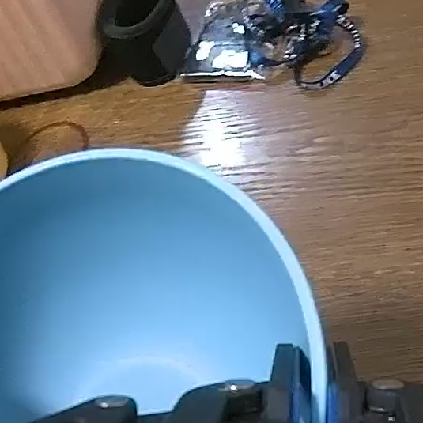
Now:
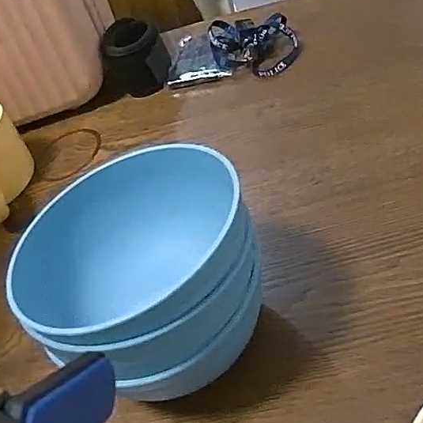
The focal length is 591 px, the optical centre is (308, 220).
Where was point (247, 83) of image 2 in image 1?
[286, 92]
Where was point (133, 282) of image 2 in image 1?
out of view
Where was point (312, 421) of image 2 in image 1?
out of view
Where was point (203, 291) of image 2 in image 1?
out of view
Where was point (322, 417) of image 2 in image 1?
out of view
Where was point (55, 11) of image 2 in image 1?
out of view
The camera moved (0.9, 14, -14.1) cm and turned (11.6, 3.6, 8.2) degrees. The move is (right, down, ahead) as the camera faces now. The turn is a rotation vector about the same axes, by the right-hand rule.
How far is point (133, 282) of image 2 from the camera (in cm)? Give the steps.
Match in image 1: out of view, so can't triangulate
Depth: about 39.1 cm
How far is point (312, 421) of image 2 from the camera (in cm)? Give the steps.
Match in image 1: out of view, so can't triangulate
Depth: about 33.9 cm
